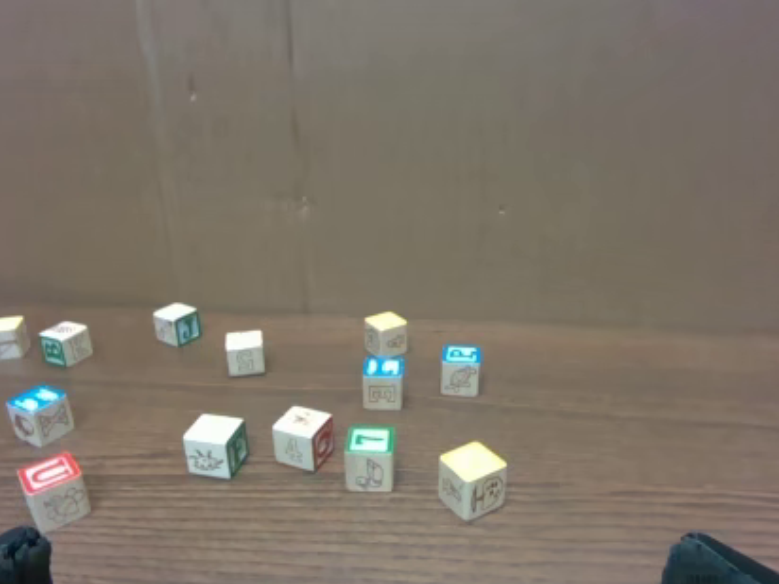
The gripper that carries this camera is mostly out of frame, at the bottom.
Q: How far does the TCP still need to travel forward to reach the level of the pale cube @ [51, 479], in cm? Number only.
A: 22.2
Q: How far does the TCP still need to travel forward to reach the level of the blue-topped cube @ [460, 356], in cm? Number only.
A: 36.7
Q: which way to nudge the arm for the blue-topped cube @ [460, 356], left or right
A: right
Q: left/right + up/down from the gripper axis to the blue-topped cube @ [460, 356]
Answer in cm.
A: 6.7 to the right, 14.5 down
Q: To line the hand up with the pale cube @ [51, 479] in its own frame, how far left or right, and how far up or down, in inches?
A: 7.6 to the left, 6.1 down
